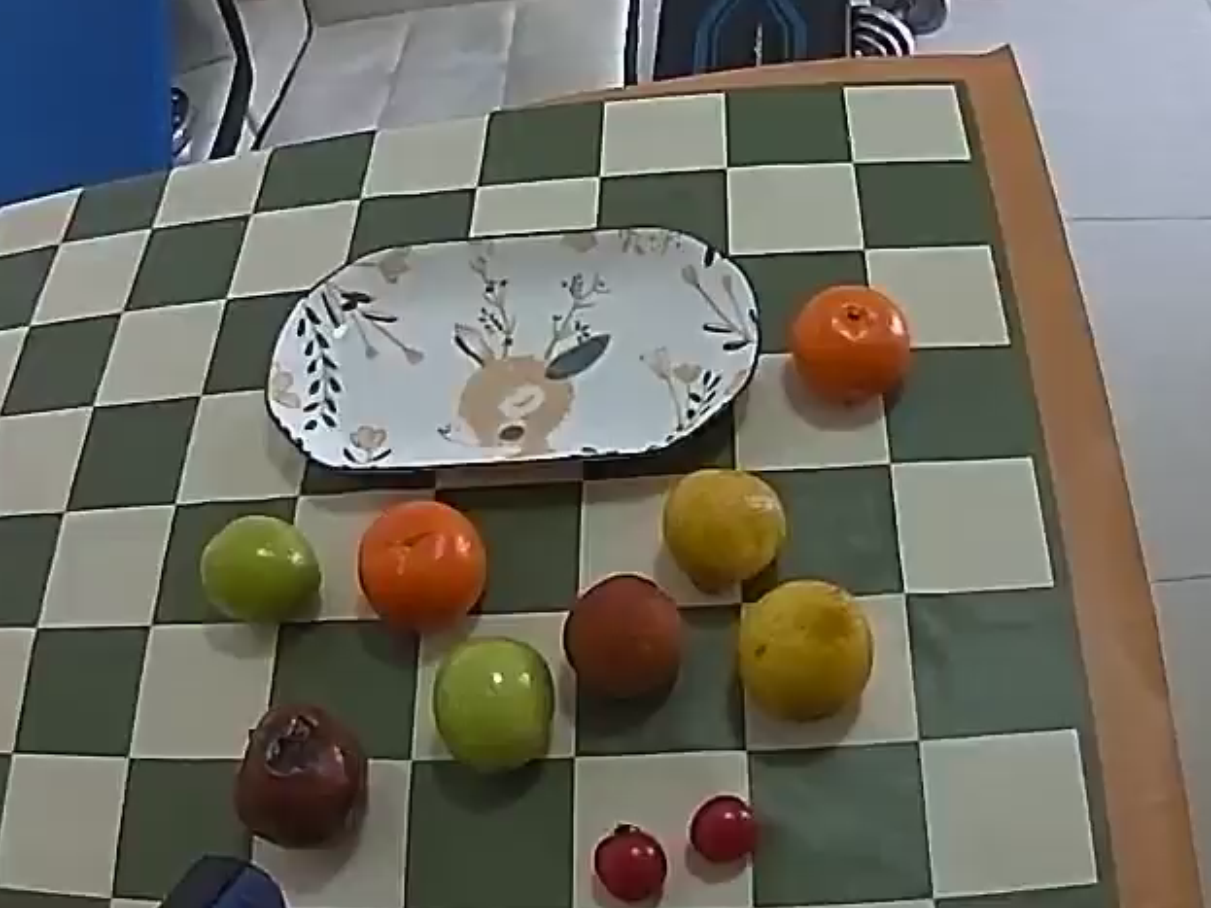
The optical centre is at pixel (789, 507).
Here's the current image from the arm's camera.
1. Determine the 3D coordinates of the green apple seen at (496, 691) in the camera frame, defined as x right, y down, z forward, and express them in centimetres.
(-12.5, 7.4, 51.0)
